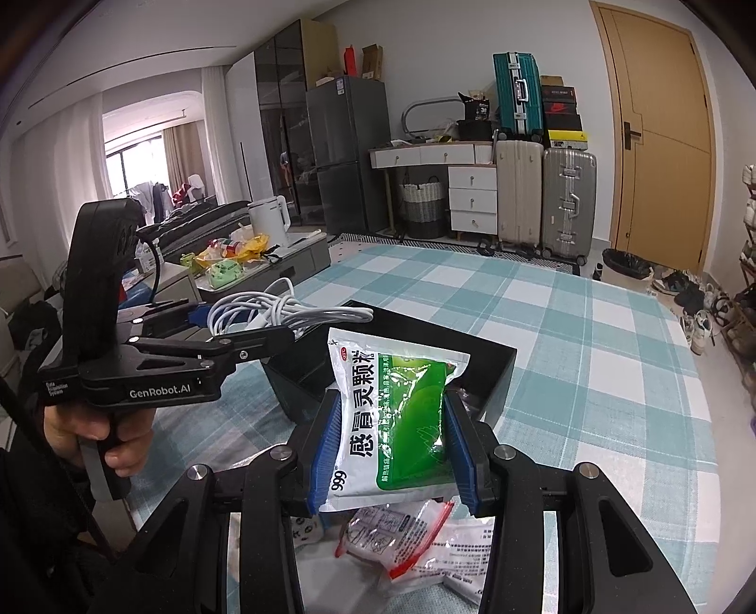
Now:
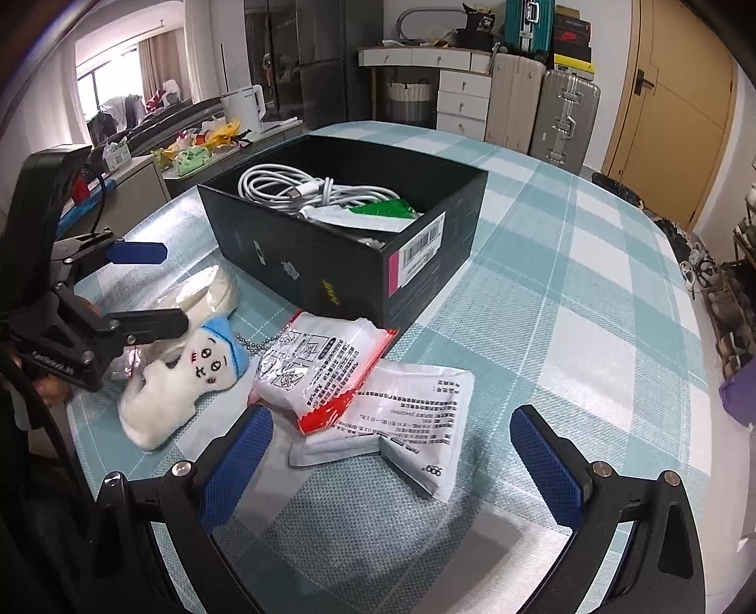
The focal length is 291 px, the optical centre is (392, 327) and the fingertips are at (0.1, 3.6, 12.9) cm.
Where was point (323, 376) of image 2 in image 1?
[404, 543]
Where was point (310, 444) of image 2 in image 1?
[394, 583]
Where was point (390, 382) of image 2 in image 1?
[448, 534]
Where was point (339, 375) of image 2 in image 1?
[415, 540]
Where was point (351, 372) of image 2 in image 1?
[423, 537]
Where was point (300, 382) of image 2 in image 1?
[388, 548]
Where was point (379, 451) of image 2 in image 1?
[442, 582]
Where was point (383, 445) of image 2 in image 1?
[447, 579]
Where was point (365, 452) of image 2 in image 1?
[432, 583]
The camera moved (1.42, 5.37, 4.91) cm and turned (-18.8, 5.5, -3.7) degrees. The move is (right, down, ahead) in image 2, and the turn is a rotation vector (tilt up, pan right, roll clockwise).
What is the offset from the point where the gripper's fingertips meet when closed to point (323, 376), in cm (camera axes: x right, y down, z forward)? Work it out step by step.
In image 1: (404, 543)
Lens distortion: noticeable, but triangulation still works here
Corrected for the turn = (404, 543) rotated by (18.8, -5.5, 3.7) degrees = (367, 420)
Parallax in x = 367 - 323 = 44 px
Pixels from centre = 367 - 392 = -25 px
Depth = (focal length · move right - pixels from centre · move ahead) / parallax = (291 · 1.42 - (-25) · 4.91) / 44 = (413.22 - (-122.75)) / 44 = 535.97 / 44 = 12.2 cm
Right of the camera = (x - centre x) · depth / focal length = (323 - 392) · 12.2 / 291 = -2.9 cm
Down from the camera = (y - centre y) · depth / focal length = (376 - 327) · 12.2 / 291 = 2.1 cm
From the fingertips = (right, down, depth) - fingertips = (-2.9, 2.1, 12.2) - (0.1, 3.6, 12.9) = (-3.0, -1.5, -0.7) cm
Between the fingers? maybe
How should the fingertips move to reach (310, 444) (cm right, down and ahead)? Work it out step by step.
In image 1: (394, 583)
Lens distortion: too large to triangulate
Estimated depth ≈ 11.1 cm
Right of the camera ≈ -3.4 cm
Down from the camera ≈ 4.9 cm
From the fingertips = (right, down, depth) - fingertips = (-3.4, 4.9, 11.1) - (0.1, 3.6, 12.9) = (-3.5, 1.3, -1.8) cm
Between the fingers? maybe
